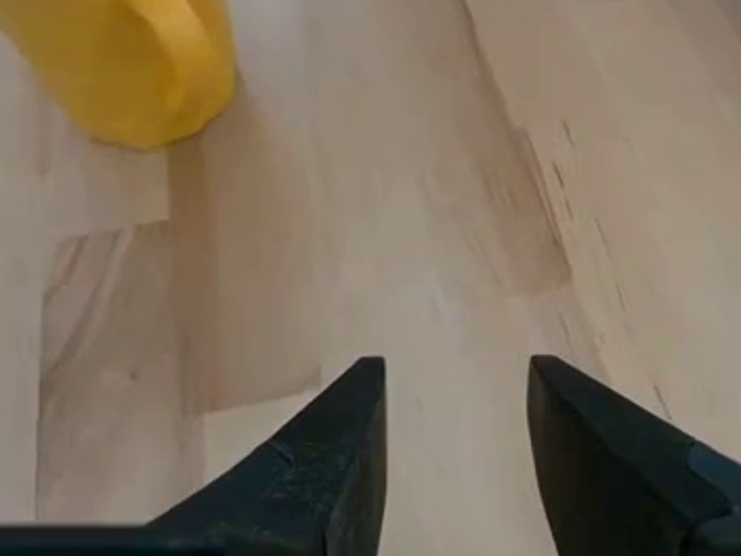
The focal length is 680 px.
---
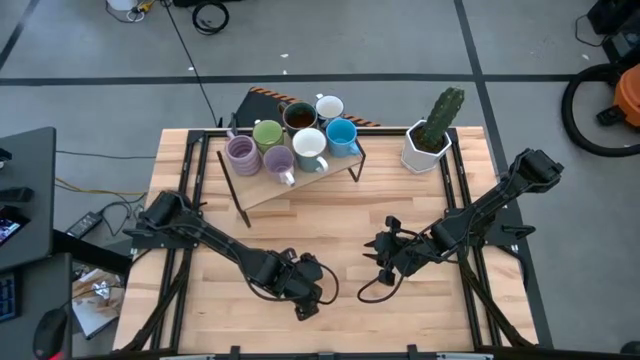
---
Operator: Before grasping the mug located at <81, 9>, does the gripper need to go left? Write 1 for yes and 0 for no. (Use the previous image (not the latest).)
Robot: 1
